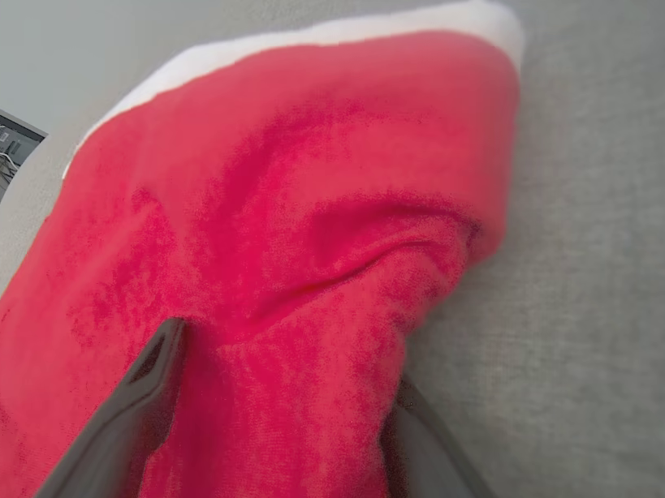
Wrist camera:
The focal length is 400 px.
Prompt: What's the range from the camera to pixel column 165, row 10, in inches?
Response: Around 21.8 inches.

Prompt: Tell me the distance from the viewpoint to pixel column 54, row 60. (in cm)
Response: Somewhere near 63.4 centimeters.

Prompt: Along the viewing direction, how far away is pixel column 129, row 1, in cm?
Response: Maybe 54.1 centimeters.

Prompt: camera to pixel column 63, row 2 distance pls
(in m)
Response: I'd say 0.538 meters.

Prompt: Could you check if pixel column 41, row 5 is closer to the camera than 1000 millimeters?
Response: Yes

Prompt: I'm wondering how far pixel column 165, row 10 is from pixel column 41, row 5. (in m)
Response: Close to 0.188 meters.

